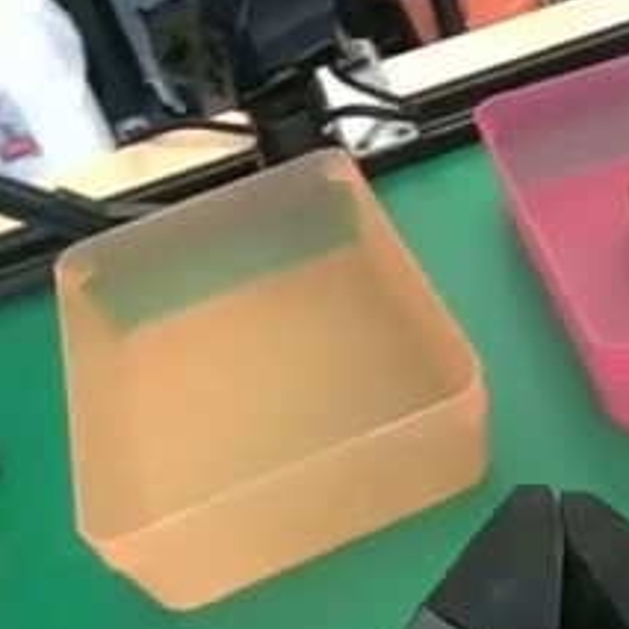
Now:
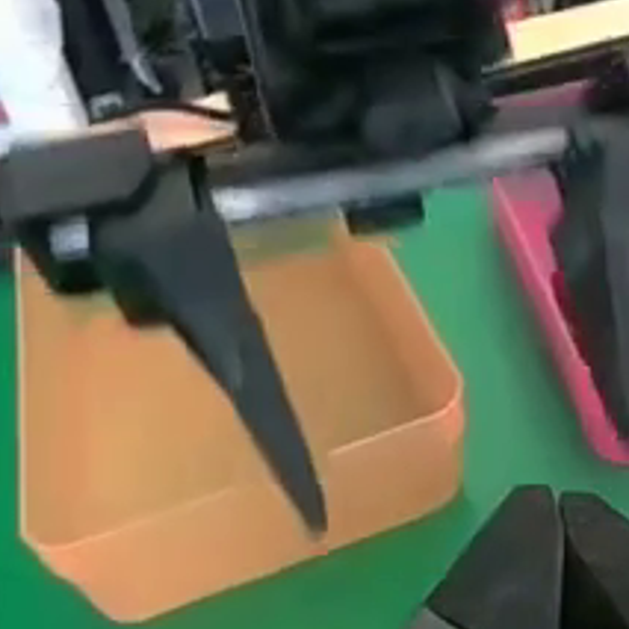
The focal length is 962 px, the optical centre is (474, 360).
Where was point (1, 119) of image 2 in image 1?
[34, 150]
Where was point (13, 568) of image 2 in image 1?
[73, 565]
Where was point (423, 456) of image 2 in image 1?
[449, 436]
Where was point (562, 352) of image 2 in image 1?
[578, 329]
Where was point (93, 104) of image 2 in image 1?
[119, 128]
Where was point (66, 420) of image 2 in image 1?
[114, 427]
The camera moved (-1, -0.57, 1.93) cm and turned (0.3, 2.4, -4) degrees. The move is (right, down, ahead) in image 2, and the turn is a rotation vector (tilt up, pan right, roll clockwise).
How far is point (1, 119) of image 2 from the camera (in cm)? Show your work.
Same point in image 1: (34, 150)
Lens distortion: small
Without the rotation = (34, 150) rotated by (-0.3, -2.4, 4) degrees = (1, 119)
Parallax in x = 1 - 1 = 0 px, too small to triangulate
Depth by eye: about 227.7 cm
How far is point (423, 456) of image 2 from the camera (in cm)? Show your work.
Same point in image 1: (449, 436)
Lens distortion: small
Without the rotation = (449, 436) rotated by (-0.3, -2.4, 4) degrees = (403, 438)
Parallax in x = 403 - 423 = -20 px
Pixels from centre = 403 - 474 = -71 px
Depth = (focal length * move right - pixels from centre * move ahead) / parallax = (962 * (-1) - (-71) * 1.93) / (-20) = (-962 - (-137.03)) / (-20) = -824.97 / (-20) = 41.2 cm
